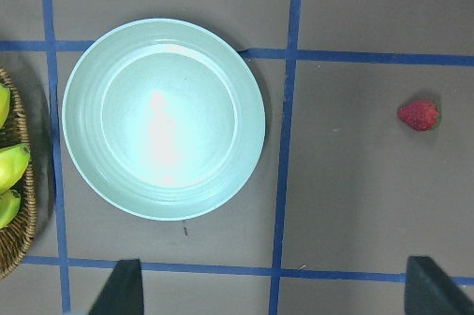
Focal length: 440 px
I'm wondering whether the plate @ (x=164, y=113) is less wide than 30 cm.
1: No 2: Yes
2
